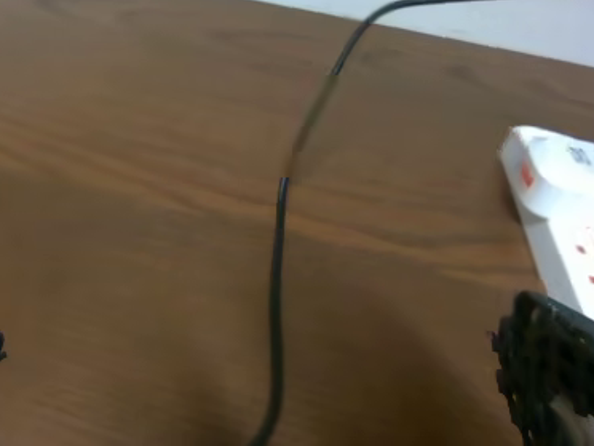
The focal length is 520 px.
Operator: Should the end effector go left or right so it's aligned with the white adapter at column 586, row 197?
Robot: right
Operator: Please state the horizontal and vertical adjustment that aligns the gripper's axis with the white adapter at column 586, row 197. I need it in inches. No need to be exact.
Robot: right 8, down 3
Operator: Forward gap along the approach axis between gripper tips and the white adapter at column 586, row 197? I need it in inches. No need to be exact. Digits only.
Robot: 7
